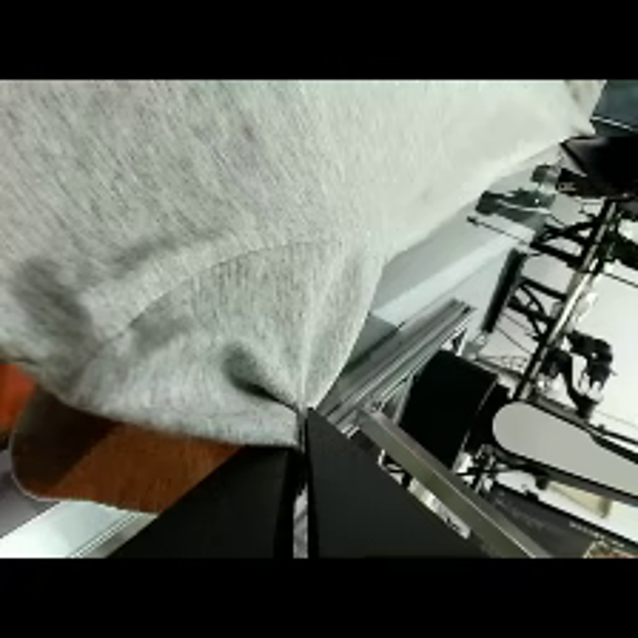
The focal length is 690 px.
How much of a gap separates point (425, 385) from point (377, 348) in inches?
4.86

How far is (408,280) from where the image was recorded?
0.62 m

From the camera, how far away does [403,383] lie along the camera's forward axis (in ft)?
2.25

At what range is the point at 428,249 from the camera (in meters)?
0.64

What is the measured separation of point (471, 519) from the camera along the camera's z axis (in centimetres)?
51.5

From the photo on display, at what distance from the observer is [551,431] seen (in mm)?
678

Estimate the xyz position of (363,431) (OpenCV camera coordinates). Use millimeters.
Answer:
(56, 87, 587)

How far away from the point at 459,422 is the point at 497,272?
37.1 cm

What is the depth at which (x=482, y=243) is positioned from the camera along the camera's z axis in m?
0.82

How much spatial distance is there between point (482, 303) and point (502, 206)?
0.758 ft

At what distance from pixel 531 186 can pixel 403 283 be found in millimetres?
424

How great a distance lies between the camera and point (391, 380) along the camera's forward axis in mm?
657

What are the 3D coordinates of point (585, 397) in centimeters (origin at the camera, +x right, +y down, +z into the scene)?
(101.8, 23.9, 241.9)

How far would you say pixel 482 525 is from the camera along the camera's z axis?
509 millimetres

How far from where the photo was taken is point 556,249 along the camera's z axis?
264.8cm

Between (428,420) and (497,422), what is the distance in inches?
2.81

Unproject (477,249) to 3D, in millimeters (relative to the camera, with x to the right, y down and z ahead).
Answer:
(210, -95, 802)
